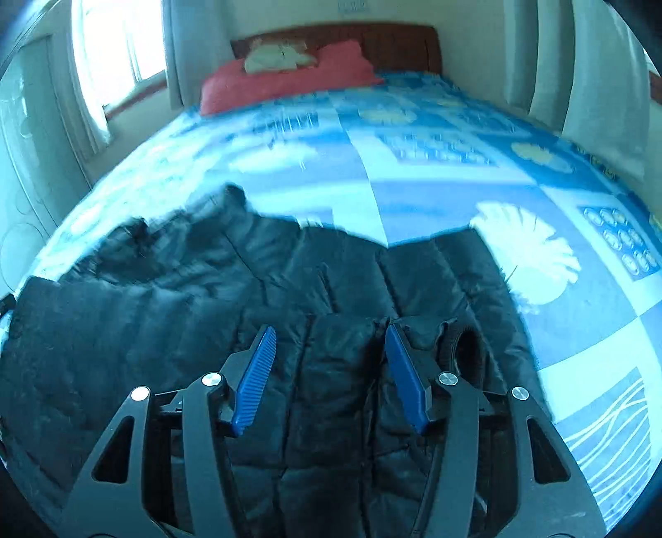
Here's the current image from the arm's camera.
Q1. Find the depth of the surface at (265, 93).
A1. I'd say 0.824 metres.

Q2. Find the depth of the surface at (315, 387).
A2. I'd say 0.108 metres.

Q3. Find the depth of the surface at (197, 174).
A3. I'd say 0.371 metres.

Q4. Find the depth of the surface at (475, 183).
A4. I'd say 0.258 metres.

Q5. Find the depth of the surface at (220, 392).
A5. I'd say 0.065 metres.

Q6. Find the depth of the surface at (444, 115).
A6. I'd say 0.485 metres.

